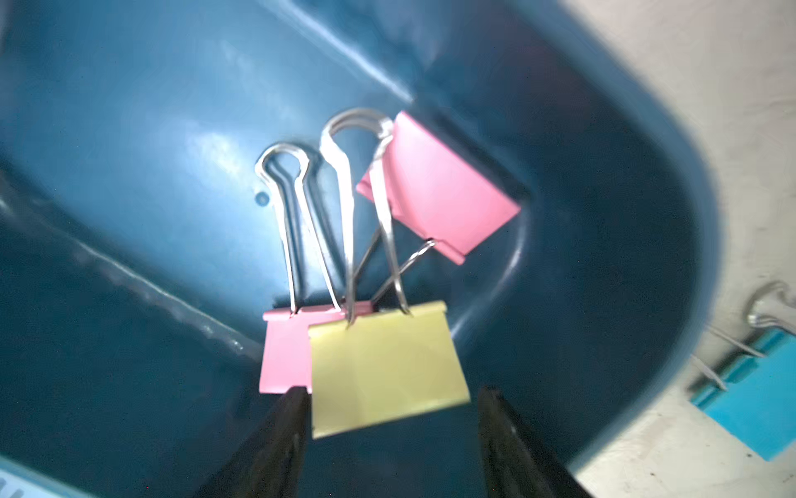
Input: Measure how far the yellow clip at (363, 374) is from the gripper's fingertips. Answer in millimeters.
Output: 15 mm.
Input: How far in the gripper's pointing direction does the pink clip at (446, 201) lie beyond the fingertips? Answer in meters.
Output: 0.045 m.
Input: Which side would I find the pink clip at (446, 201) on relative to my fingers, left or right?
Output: Right.
